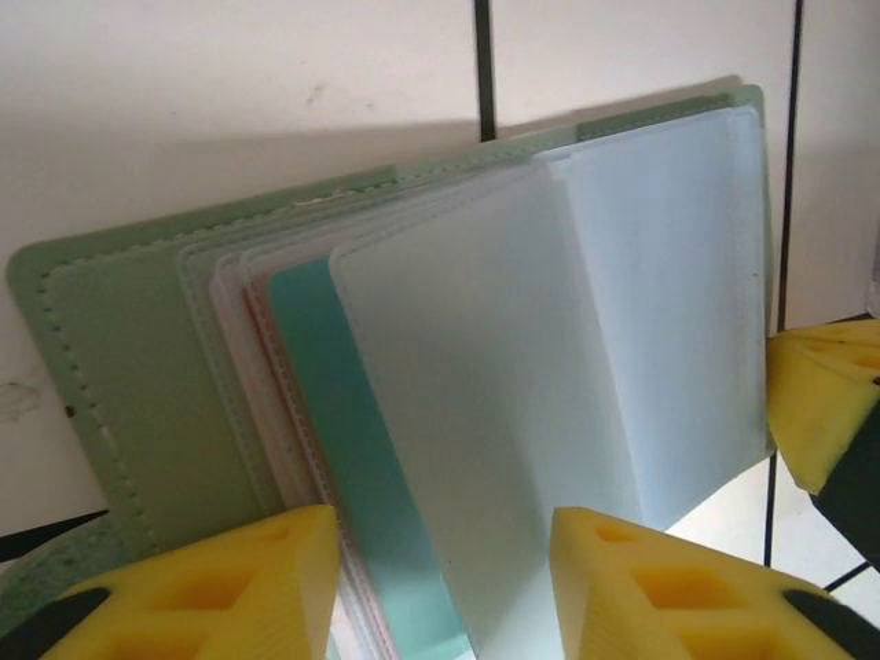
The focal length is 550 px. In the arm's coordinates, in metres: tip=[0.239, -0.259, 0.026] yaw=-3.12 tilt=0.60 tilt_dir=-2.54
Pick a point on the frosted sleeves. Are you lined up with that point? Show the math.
Frosted sleeves: pixel (550, 414)
Spot straight below the gripper: (418, 507)
Offset right in the picture: about 0.030 m
Offset up in the picture: about 0.013 m
Picture right, in the arm's axes = (cos(yaw), sin(yaw)) = (cos(-3.12), sin(-3.12)) = (-1.000, -0.022)
Picture up, in the arm's axes = (-sin(yaw), cos(yaw)) = (0.022, -1.000)
Move = offset right * picture right + offset up * picture up = 0.030 * (-1.000, -0.022) + 0.013 * (0.022, -1.000) = (-0.030, -0.014) m
Target = tip + move = (0.239, -0.259) + (-0.030, -0.014) = (0.209, -0.273) m
Distance to move = sqrt((-0.030)^2 + (-0.014)^2) = 0.033 m
Lined up (within 0.02 m)? 0.033 >= 0.02, so no
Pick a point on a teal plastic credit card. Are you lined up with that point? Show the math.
Teal plastic credit card: pixel (344, 440)
Spot straight below the gripper: (418, 507)
Offset right in the picture: about -0.014 m
Offset up in the picture: about 0.015 m
Picture right, in the arm's axes = (cos(yaw), sin(yaw)) = (cos(-3.12), sin(-3.12)) = (-1.000, -0.022)
Picture up, in the arm's axes = (-sin(yaw), cos(yaw)) = (0.022, -1.000)
Move = offset right * picture right + offset up * picture up = -0.014 * (-1.000, -0.022) + 0.015 * (0.022, -1.000) = (0.014, -0.015) m
Target = tip + move = (0.239, -0.259) + (0.014, -0.015) = (0.253, -0.274) m
Distance to move = sqrt(0.014^2 + (-0.015)^2) = 0.021 m
Lined up (within 0.02 m)? 0.021 >= 0.02, so no
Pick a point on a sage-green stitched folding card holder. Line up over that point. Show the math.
Sage-green stitched folding card holder: pixel (124, 371)
Spot straight below the gripper: (418, 507)
Offset right in the picture: about -0.046 m
Offset up in the picture: about 0.030 m
Picture right, in the arm's axes = (cos(yaw), sin(yaw)) = (cos(-3.12), sin(-3.12)) = (-1.000, -0.022)
Picture up, in the arm's axes = (-sin(yaw), cos(yaw)) = (0.022, -1.000)
Move = offset right * picture right + offset up * picture up = -0.046 * (-1.000, -0.022) + 0.030 * (0.022, -1.000) = (0.047, -0.029) m
Target = tip + move = (0.239, -0.259) + (0.047, -0.029) = (0.286, -0.288) m
Distance to move = sqrt(0.047^2 + (-0.029)^2) = 0.055 m
Lined up to begin with (within 0.02 m)? 0.055 >= 0.02, so no
